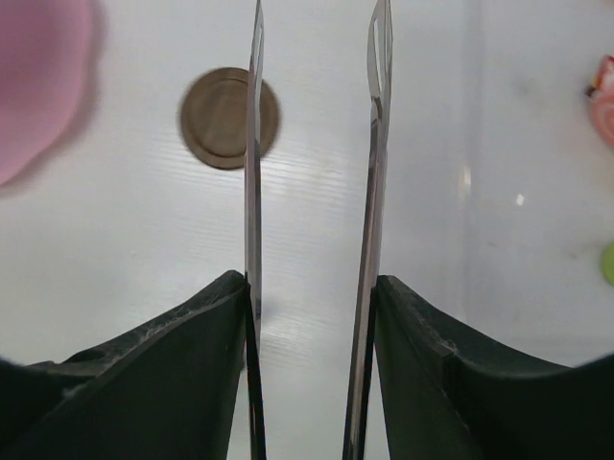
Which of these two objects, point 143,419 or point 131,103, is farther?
point 131,103

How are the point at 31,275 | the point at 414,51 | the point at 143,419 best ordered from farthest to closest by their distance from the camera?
the point at 31,275 > the point at 414,51 > the point at 143,419

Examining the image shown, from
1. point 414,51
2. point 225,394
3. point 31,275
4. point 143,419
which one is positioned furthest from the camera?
point 31,275

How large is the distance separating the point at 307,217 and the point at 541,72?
23.9cm

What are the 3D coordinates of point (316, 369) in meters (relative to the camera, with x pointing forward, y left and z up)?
(0.371, -0.009, -0.125)

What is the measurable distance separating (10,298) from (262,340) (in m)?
0.24

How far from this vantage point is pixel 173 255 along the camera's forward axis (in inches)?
14.85

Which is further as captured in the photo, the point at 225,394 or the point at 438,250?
the point at 438,250

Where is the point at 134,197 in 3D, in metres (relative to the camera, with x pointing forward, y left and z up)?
(0.378, 0.156, 0.029)

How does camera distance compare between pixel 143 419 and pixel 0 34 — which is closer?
pixel 143 419

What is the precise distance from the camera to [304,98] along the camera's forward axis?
0.36m

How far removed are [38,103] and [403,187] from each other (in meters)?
0.34

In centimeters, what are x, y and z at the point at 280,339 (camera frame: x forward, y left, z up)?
(37.3, 2.3, -9.9)

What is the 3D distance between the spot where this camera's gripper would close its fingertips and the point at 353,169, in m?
0.23

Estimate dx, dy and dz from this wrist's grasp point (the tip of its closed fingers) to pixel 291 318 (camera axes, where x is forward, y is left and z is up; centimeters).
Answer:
(22.2, 1.5, -6.2)

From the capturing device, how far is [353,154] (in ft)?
1.19

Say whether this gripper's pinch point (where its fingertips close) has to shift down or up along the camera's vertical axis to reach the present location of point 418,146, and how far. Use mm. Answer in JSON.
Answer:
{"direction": "up", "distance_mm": 91}

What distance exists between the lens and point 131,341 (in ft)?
0.27

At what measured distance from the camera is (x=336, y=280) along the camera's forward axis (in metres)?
0.37

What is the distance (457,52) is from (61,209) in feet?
1.25

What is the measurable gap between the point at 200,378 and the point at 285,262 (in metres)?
0.28

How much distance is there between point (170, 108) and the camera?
1.224 ft

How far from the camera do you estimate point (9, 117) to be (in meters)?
0.38

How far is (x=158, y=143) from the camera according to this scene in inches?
14.75

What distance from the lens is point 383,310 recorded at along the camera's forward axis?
123 mm

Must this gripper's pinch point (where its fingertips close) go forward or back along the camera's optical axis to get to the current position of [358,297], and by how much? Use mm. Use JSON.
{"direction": "forward", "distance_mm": 213}

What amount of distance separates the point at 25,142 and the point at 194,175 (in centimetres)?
15.5
